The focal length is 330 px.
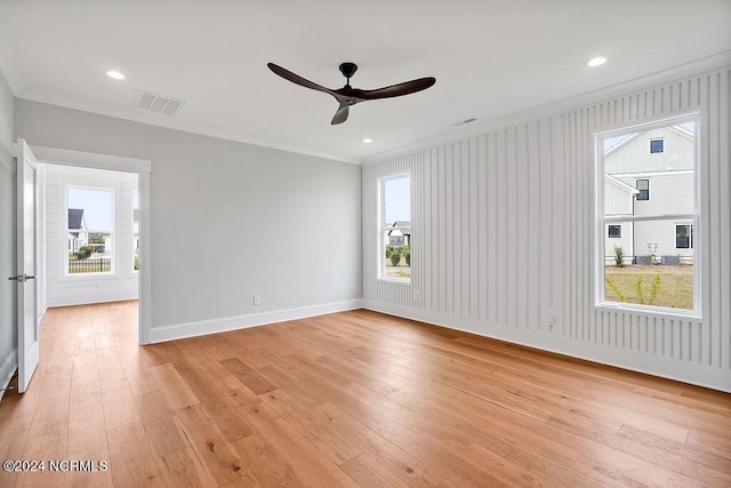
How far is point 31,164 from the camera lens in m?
3.11

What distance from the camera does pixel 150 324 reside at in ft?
12.8

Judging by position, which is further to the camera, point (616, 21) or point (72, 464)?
point (616, 21)

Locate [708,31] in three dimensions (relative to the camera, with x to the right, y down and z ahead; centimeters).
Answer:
(239, -148, 233)

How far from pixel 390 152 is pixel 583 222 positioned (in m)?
3.03

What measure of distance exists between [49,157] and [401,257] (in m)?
4.50

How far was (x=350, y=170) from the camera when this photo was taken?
5953 millimetres

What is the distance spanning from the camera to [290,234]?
519 cm

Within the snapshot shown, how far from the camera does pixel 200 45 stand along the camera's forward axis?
2.49 meters

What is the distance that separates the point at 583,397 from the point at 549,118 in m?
2.79

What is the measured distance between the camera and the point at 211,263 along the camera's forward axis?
440 cm

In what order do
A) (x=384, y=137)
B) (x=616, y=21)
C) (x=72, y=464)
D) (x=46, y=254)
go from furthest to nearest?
(x=46, y=254) → (x=384, y=137) → (x=616, y=21) → (x=72, y=464)

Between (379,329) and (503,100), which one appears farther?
(379,329)

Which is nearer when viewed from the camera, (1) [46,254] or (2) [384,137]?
(2) [384,137]

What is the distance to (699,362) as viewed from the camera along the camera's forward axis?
2.77m

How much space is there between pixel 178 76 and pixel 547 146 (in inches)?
148

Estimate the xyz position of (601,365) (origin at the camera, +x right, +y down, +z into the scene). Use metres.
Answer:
(2.30, 1.18, 3.25)

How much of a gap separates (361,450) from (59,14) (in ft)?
10.8

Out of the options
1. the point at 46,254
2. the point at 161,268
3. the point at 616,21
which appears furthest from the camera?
the point at 46,254

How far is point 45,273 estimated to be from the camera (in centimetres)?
572

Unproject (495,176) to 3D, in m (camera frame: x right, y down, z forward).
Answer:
(1.60, -0.83, 4.12)

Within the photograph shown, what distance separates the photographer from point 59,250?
6105 millimetres

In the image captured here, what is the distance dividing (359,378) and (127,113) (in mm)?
3815
